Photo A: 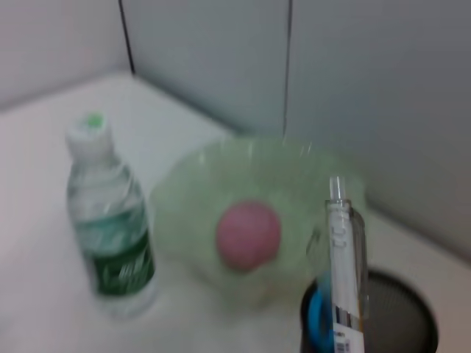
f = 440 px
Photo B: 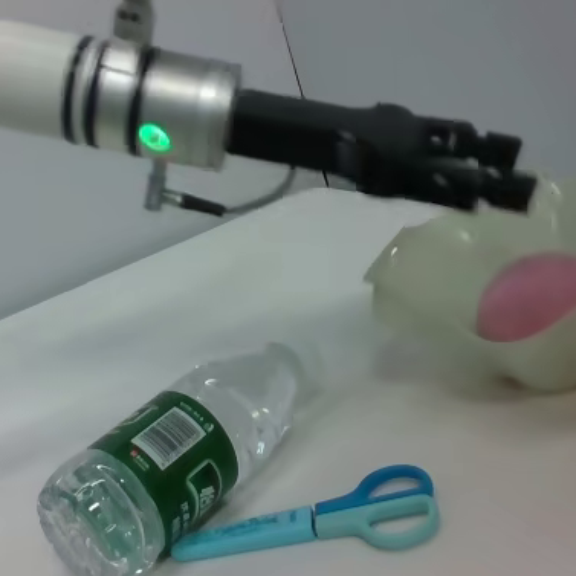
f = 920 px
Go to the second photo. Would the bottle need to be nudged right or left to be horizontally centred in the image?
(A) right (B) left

A

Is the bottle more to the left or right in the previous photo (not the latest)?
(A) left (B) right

A

